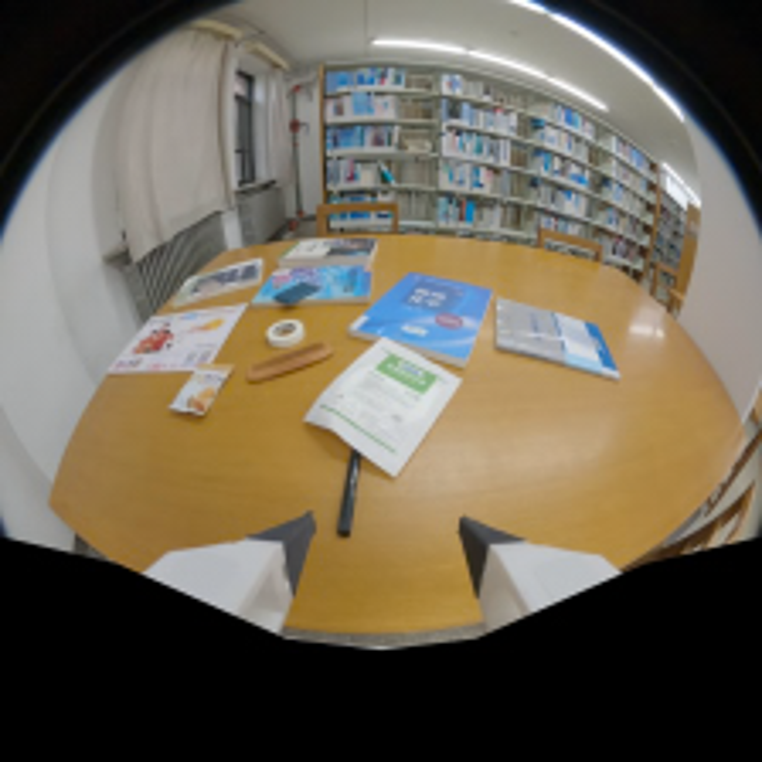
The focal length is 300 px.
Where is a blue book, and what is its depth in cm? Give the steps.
Pixel: (440, 318)
Opposite edges: (380, 300), (478, 329)
Span in the image = √((478 - 380)² + (329 - 300)²) = 102 px
Real span ≈ 19.2 cm
Distance from the camera = focal length · real span / span in the image = 300 · 19.2 / 102 = 56.5 cm
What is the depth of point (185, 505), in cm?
26.6
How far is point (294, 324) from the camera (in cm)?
49.9
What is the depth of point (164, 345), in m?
0.493
